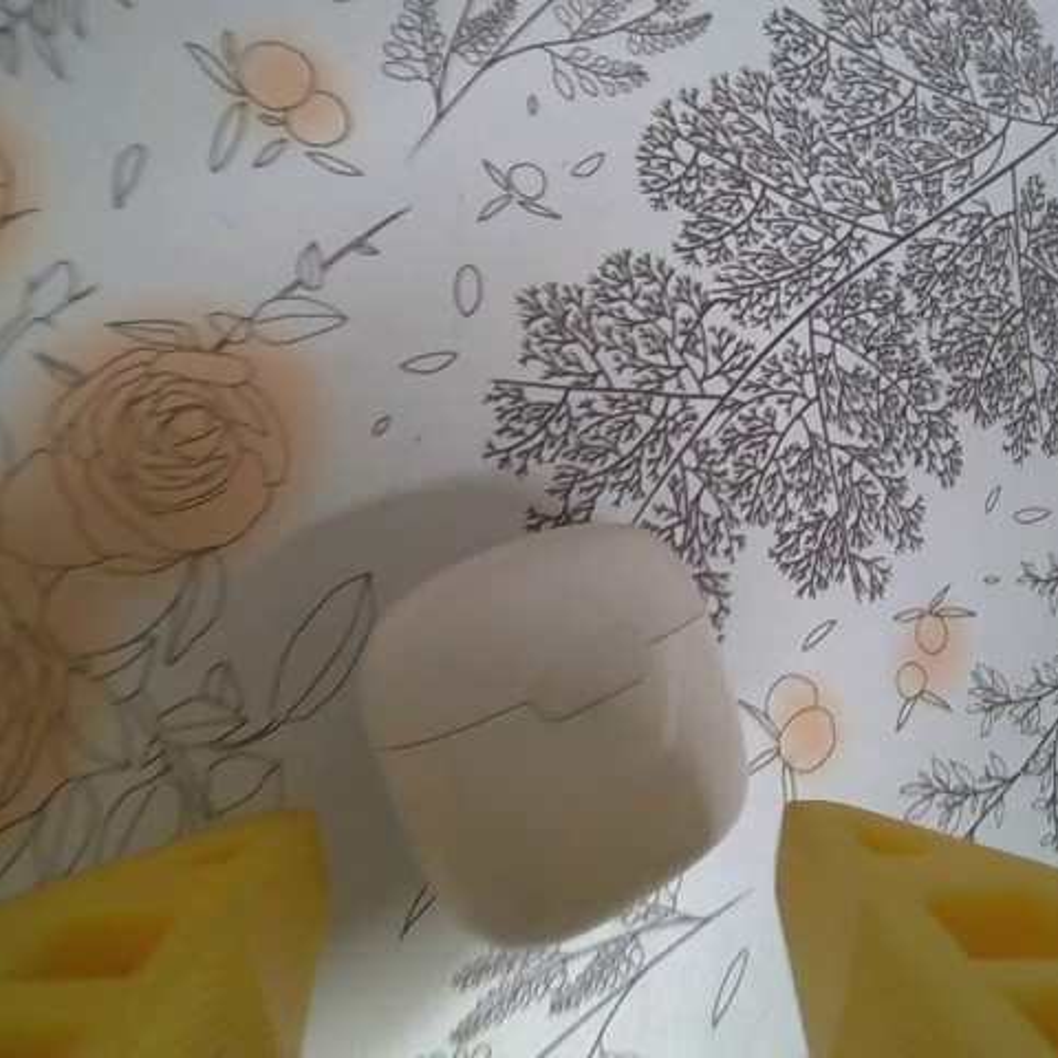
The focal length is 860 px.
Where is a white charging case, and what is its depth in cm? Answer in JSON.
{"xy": [587, 649], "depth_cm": 9.3}
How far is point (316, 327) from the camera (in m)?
0.112
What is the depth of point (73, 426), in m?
0.100
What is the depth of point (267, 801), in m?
0.103
